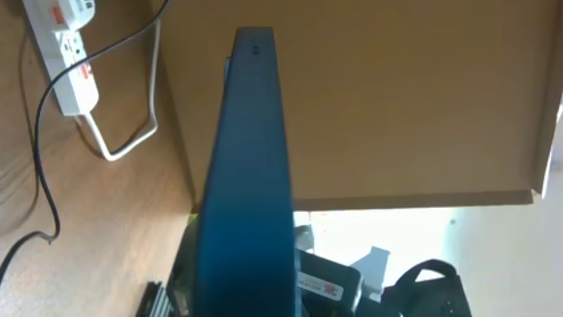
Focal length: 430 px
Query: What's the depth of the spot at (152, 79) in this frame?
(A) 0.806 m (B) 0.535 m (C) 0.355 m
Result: A
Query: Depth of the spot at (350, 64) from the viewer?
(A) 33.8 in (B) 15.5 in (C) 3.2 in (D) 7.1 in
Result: A
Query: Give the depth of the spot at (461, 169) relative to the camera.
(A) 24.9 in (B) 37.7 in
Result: B
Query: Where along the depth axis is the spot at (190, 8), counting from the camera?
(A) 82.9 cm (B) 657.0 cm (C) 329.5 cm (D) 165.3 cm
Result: A
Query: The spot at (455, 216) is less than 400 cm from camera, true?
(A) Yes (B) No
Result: A
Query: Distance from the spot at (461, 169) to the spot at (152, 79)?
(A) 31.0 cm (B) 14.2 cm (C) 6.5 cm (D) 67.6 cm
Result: D
